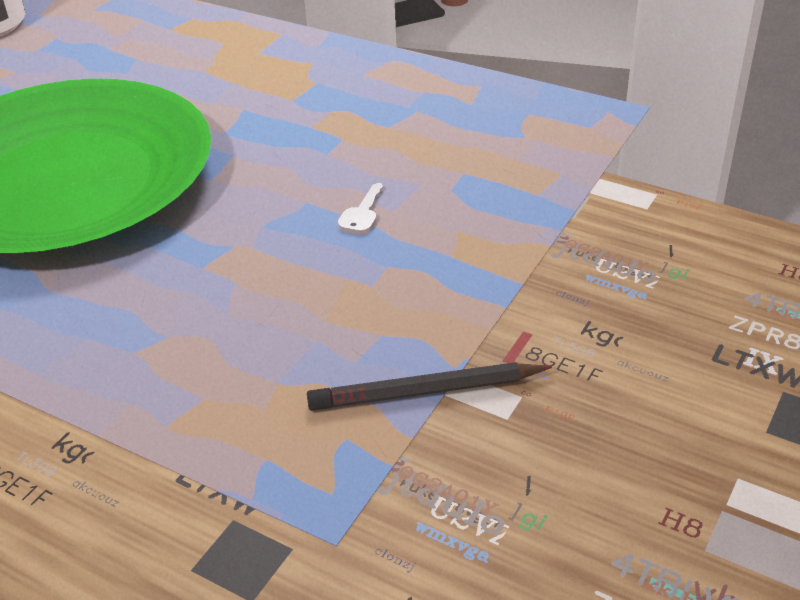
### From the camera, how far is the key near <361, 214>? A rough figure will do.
624 millimeters.

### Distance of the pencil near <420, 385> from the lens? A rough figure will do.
510 millimeters.

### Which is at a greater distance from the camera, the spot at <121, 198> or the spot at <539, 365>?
The spot at <121, 198>.

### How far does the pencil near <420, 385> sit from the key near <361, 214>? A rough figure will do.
149 millimeters.

